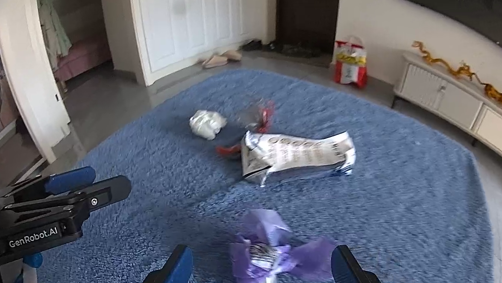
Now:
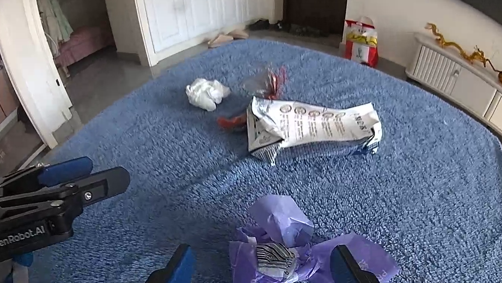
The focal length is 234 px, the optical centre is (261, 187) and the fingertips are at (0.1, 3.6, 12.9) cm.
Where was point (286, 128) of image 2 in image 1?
[274, 156]
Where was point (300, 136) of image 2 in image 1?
[285, 163]
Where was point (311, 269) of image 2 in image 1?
[291, 264]
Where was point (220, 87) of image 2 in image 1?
[219, 118]
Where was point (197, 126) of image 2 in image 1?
[199, 152]
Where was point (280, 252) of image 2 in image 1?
[267, 250]
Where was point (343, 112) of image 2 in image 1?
[322, 141]
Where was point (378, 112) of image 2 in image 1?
[354, 138]
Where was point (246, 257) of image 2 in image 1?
[242, 253]
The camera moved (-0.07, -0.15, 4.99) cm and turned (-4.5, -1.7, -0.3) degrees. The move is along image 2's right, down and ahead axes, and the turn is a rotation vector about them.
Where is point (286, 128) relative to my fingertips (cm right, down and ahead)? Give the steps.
Same point in image 1: (274, 156)
Lens distortion: small
Without the rotation = (274, 156) rotated by (4.5, 1.7, 0.3) degrees = (281, 137)
Shift in y = 137 − 128 = 9 px, too small to triangulate
Depth by eye ≈ 20.3 cm
Right of the camera ≈ 2.2 cm
Down from the camera ≈ -5.3 cm
Offset = (right, down, depth) − fingertips = (2.2, -5.3, 20.3) − (0.1, 3.6, 12.9) = (2.1, -8.9, 7.4) cm
Between the fingers? no
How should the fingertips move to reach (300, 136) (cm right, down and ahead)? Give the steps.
Same point in image 1: (285, 163)
Lens distortion: small
Without the rotation = (285, 163) rotated by (4.5, 1.7, 0.3) degrees = (293, 144)
Shift in y = 144 − 136 = 8 px, too small to triangulate
Depth by eye ≈ 20.6 cm
Right of the camera = (x − centre x) × depth / focal length = (300 − 261) × 20.6 / 234 = 3.4 cm
Down from the camera = (y − centre y) × depth / focal length = (136 − 187) × 20.6 / 234 = -4.5 cm
Offset = (right, down, depth) − fingertips = (3.4, -4.5, 20.6) − (0.1, 3.6, 12.9) = (3.3, -8.1, 7.7) cm
Between the fingers? no
